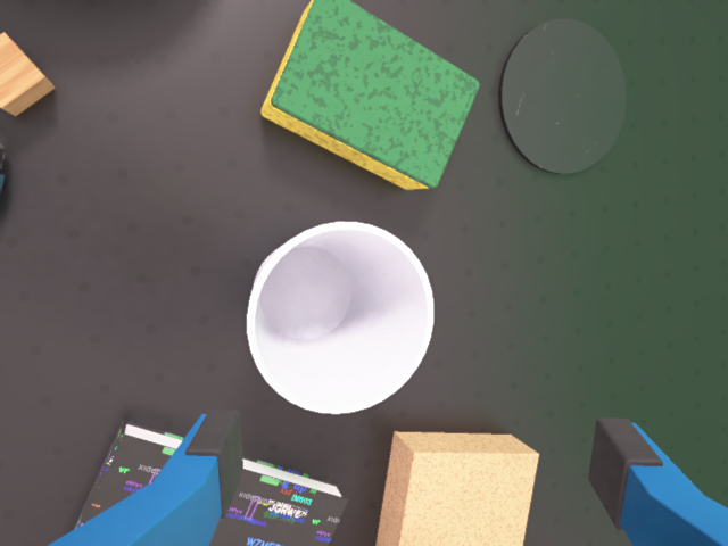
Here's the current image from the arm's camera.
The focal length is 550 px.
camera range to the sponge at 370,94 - 0.28 m
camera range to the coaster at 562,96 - 0.35 m
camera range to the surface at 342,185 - 0.32 m
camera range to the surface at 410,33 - 0.32 m
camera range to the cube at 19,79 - 0.24 m
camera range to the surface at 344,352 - 0.29 m
